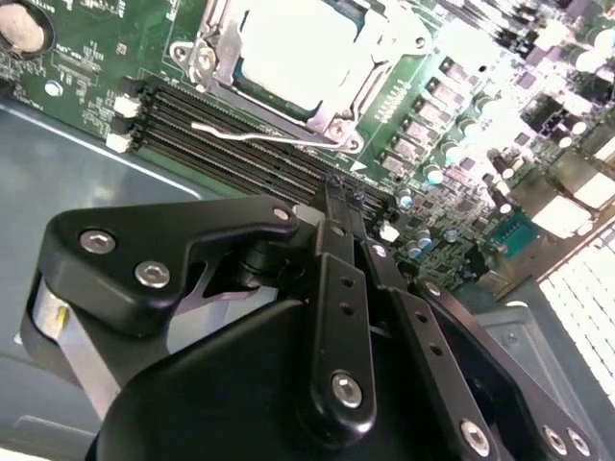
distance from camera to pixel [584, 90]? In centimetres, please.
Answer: 17.4
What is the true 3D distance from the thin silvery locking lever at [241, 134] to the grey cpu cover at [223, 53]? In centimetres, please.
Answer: 4.1
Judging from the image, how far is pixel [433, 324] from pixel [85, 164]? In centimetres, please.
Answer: 17.9
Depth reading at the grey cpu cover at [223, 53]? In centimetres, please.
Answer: 16.9
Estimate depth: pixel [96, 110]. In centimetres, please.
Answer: 19.5
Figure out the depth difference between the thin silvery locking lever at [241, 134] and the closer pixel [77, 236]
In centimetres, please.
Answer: 12.6
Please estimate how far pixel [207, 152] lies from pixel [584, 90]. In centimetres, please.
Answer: 18.5
